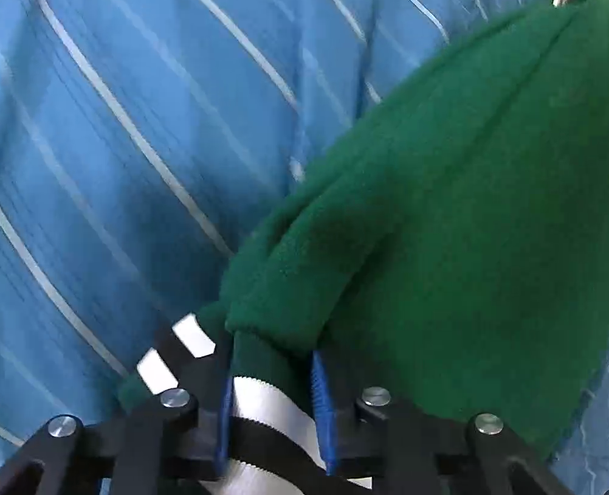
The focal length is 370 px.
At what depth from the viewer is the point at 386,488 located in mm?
55

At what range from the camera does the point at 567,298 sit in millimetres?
173

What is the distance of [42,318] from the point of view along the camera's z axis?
0.114 metres

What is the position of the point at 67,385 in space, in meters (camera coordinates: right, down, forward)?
(-0.091, 0.056, 0.118)

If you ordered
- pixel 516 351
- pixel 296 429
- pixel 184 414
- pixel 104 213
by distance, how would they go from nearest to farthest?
1. pixel 184 414
2. pixel 296 429
3. pixel 104 213
4. pixel 516 351

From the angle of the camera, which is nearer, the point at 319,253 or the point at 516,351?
the point at 319,253

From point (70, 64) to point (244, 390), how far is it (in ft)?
0.431

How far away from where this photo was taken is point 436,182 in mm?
141

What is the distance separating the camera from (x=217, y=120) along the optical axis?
0.131m

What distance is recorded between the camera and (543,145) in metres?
0.160

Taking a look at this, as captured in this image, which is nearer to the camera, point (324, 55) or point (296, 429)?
point (296, 429)

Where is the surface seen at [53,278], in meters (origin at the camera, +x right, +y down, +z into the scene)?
(-0.092, 0.013, 0.115)

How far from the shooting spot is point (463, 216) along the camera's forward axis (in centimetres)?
14.6

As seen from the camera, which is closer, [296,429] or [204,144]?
[296,429]

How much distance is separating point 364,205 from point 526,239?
93 mm

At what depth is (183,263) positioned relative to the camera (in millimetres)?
132

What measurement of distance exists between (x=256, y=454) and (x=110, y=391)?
7.7cm

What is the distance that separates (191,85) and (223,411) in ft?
0.369

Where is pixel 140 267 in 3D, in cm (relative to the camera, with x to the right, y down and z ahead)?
(-5.9, 0.8, 12.6)

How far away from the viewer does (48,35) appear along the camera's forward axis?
105 mm

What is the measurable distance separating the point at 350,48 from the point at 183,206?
3.85 inches

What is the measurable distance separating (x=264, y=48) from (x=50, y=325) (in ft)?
0.454

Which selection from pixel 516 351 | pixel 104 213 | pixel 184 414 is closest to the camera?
pixel 184 414
